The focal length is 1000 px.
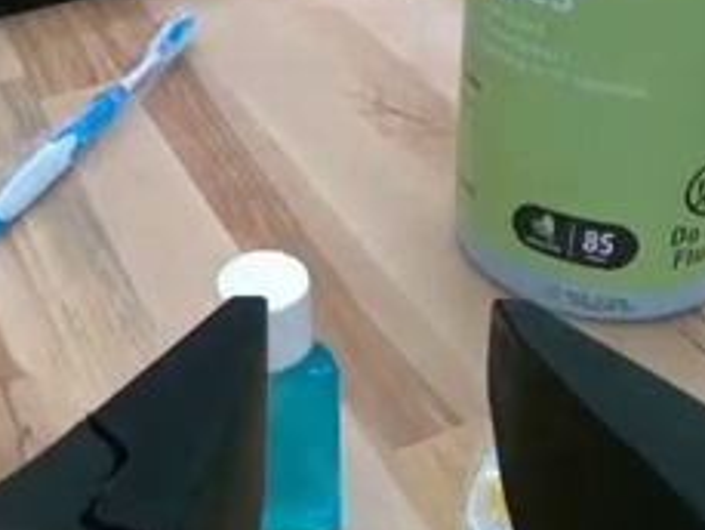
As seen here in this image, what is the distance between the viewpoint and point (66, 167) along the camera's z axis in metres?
0.436

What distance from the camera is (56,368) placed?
343 millimetres

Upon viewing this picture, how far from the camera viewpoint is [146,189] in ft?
1.388

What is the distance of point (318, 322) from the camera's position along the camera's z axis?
361 mm

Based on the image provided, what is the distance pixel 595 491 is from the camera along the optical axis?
79 mm

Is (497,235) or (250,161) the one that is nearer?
(497,235)

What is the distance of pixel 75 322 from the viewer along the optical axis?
0.361 meters

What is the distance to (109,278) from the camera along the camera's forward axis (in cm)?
37.9

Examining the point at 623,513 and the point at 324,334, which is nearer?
the point at 623,513

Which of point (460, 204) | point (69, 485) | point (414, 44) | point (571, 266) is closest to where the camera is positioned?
point (69, 485)

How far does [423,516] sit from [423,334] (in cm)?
7.6

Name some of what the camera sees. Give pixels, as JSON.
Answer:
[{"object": "small blue bottle", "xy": [281, 402]}]

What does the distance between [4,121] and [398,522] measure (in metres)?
0.285

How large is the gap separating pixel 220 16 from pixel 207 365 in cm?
49.2

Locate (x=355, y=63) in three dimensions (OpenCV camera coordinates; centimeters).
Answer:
(0.1, -10.4, 50.8)

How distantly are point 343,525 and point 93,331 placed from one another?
11.9 centimetres

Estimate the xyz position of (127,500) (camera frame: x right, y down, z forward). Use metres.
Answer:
(-0.014, 0.015, 0.064)

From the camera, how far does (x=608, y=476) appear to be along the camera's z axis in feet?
0.250
